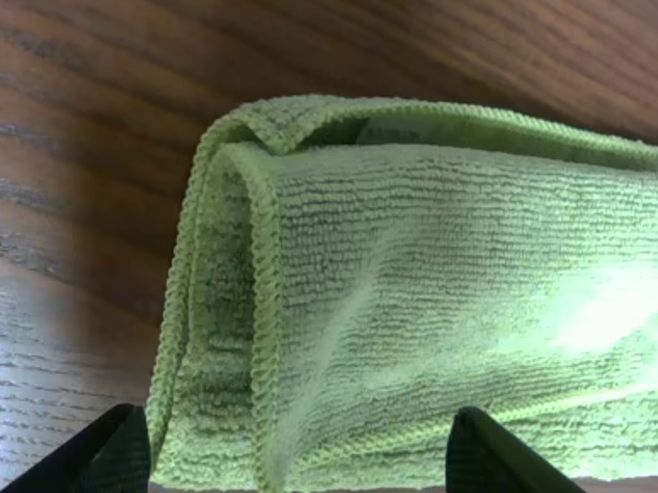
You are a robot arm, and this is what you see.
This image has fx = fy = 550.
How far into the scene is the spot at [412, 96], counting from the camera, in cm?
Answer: 15.5 centimeters
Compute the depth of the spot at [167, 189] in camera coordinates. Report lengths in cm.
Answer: 13.2 centimeters
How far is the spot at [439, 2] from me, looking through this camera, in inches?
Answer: 6.1 inches
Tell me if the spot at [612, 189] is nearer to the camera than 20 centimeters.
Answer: yes
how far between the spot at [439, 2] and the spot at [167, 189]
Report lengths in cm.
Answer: 9.1 centimeters
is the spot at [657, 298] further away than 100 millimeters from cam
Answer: yes
